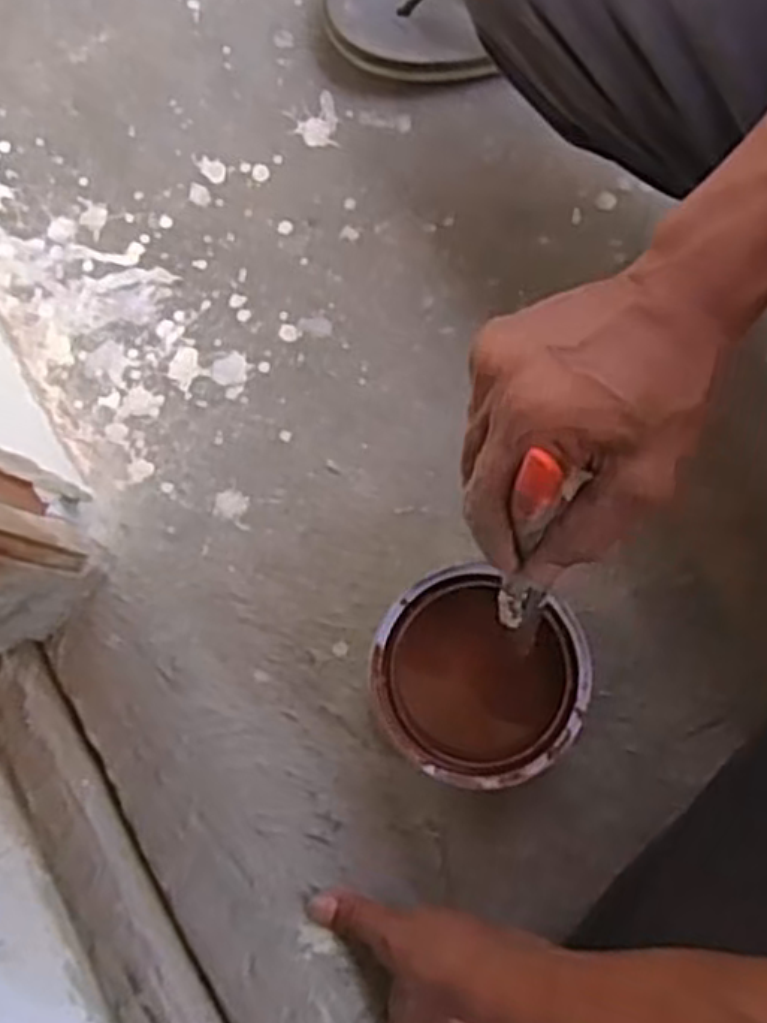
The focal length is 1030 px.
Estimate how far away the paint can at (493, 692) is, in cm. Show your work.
Edges: (480, 566), (480, 790)
Actual size ~ 12.1 cm
Apparent size = 790 - 566 = 224 px
Distance from the camera = focal length * actual size / apparent size = 1030 * 12.1 / 224 = 55.6 cm
